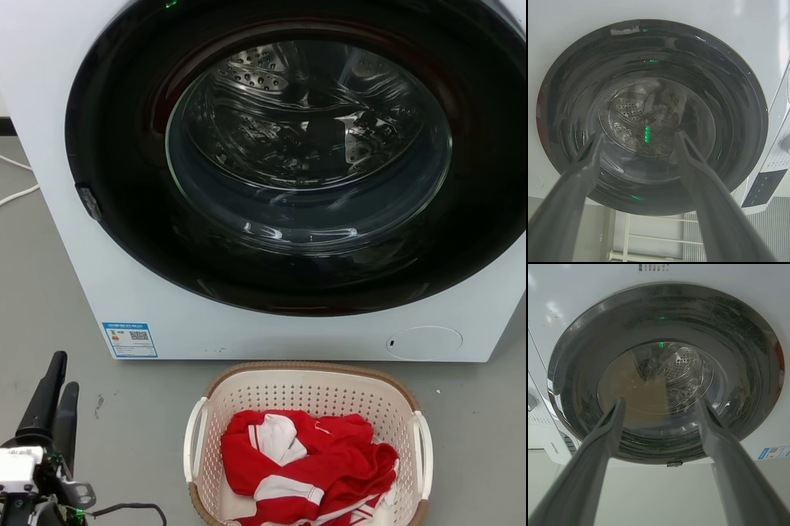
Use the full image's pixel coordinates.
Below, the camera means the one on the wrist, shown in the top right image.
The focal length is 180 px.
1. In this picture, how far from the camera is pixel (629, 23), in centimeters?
27.6 centimeters.
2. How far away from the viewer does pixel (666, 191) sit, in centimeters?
50.6 centimeters.
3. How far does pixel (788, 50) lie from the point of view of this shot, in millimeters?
332 millimeters.
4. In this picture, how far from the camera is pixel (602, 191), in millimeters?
503 millimeters.
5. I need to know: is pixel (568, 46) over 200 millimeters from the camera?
Yes.
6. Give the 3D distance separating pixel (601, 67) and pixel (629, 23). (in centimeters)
9.3 centimeters.
